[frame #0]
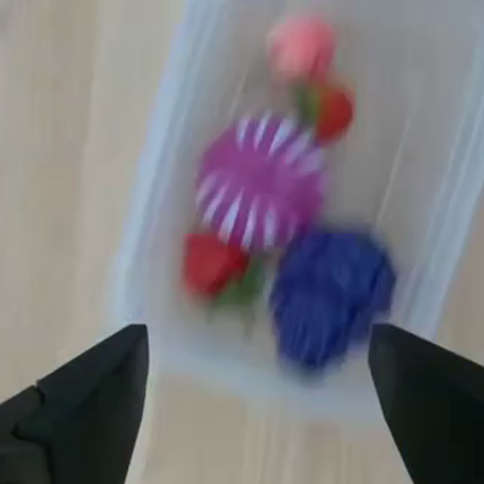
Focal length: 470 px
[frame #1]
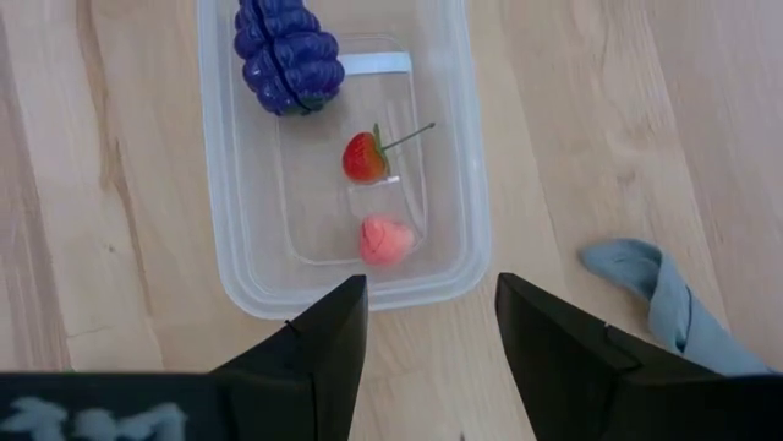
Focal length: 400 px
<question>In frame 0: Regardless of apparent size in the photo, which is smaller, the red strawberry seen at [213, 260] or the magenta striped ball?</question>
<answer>the red strawberry</answer>
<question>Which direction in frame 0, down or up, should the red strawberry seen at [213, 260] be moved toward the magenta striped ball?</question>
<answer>up</answer>
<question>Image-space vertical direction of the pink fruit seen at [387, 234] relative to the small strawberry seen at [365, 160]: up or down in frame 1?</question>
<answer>down</answer>
